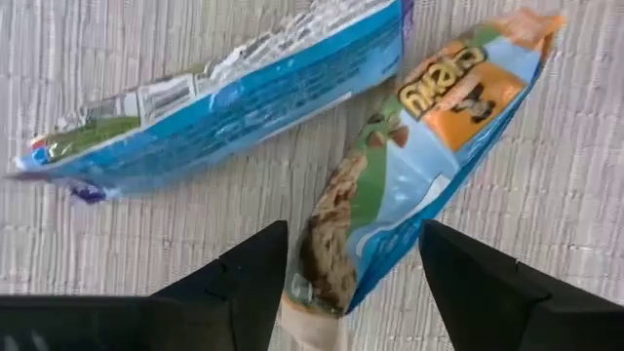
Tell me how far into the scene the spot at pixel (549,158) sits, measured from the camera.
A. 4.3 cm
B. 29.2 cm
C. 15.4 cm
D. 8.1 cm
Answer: C. 15.4 cm
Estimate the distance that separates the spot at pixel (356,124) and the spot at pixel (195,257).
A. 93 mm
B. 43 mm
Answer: A. 93 mm
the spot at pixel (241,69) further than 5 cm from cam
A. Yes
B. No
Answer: A. Yes
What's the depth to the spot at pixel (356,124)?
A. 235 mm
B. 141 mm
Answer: B. 141 mm
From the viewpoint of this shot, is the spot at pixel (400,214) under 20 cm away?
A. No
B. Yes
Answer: B. Yes
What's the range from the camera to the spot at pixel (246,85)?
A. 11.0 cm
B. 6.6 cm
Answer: A. 11.0 cm
